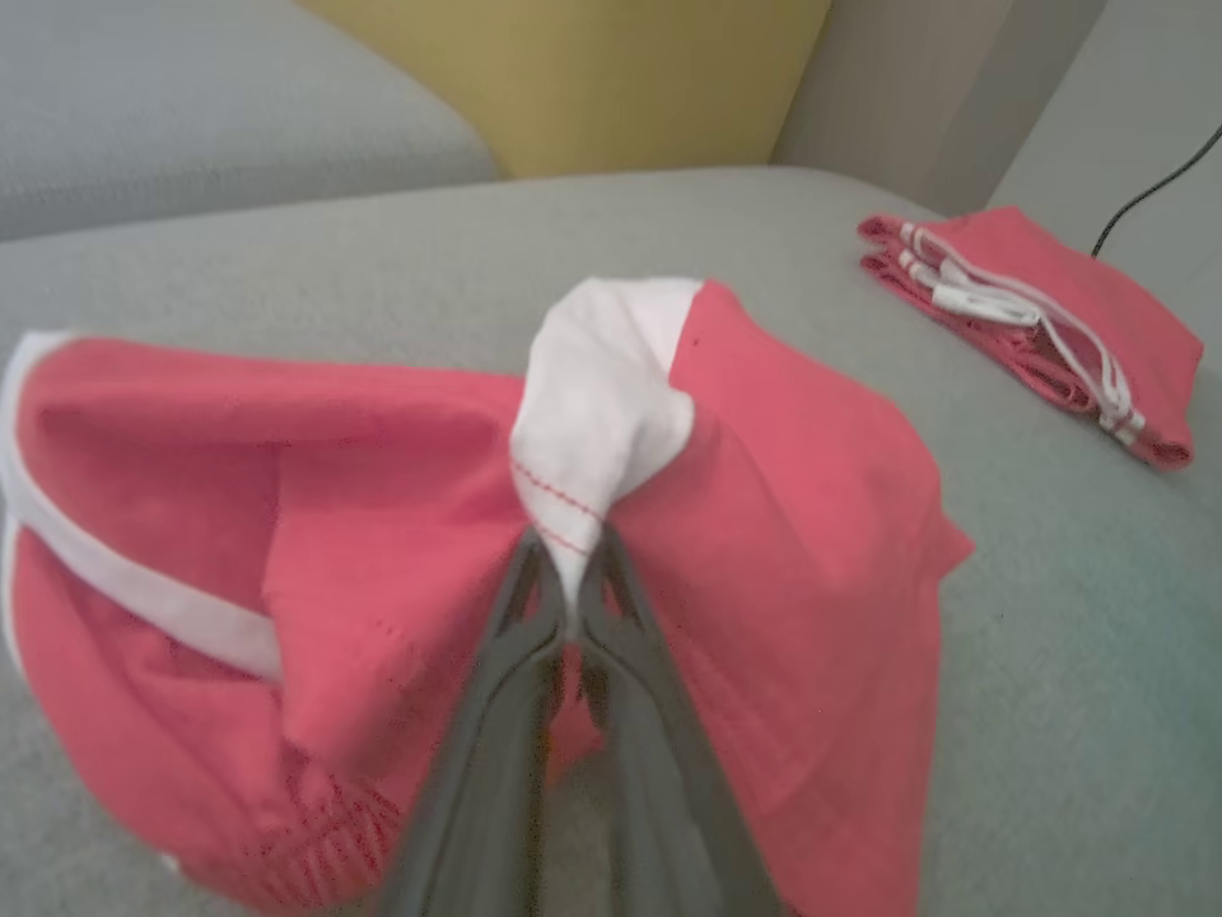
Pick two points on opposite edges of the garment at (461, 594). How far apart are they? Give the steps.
True size ≈ 19.7 cm
Opposite edges: (3, 589), (936, 600)
Size in pixels = √((936 - 3)² + (600 - 589)²) = 933 px
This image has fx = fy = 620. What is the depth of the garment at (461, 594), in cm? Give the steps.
Distance = focal length × true size / size in pixels = 620 × 19.7 / 933 = 13.1 cm
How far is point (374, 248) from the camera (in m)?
0.285
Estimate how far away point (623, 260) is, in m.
0.314
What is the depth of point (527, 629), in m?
0.079
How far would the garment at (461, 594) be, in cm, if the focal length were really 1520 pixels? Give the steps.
Distance = focal length × true size / size in pixels = 1520 × 19.7 / 933 = 32.1 cm
